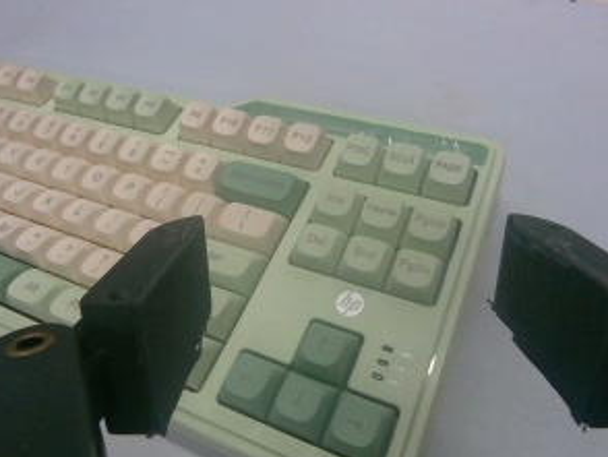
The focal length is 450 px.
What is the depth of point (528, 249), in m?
0.09
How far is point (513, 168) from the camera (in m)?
0.22
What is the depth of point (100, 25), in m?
0.36
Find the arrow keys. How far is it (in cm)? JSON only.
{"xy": [307, 383], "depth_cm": 14.2}
